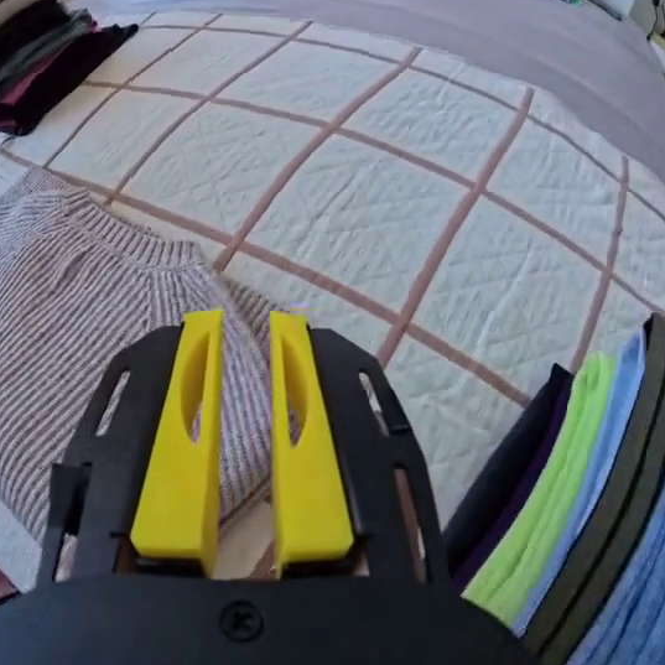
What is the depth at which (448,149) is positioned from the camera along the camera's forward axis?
1.162 feet

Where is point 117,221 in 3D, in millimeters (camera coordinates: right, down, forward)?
(-216, -122, 304)

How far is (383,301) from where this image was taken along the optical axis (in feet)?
0.984

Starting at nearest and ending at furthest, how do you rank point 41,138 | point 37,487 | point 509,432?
1. point 37,487
2. point 509,432
3. point 41,138

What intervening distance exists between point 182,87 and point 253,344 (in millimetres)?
401

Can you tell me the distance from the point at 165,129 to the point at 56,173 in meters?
0.169

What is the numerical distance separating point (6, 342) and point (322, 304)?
310mm

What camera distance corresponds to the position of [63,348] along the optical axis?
24.3 centimetres

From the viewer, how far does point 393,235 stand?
0.319m

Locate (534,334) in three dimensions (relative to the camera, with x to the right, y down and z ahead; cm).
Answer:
(18.5, -0.1, 29.7)

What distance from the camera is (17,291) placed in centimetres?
25.9

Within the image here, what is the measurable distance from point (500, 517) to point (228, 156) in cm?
42.1

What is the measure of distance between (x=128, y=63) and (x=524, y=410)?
0.725 meters

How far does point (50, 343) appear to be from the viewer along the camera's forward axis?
0.798ft

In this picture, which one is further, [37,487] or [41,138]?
[41,138]

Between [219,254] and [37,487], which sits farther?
[219,254]

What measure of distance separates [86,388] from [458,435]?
0.310 metres

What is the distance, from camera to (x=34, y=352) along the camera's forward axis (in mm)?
237

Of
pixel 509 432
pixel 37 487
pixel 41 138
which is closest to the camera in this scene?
pixel 37 487

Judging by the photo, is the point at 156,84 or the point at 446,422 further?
the point at 156,84

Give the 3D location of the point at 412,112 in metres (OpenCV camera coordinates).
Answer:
(0.106, -0.258, 0.371)

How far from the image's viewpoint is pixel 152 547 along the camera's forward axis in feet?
0.167

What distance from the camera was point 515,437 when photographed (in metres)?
0.260
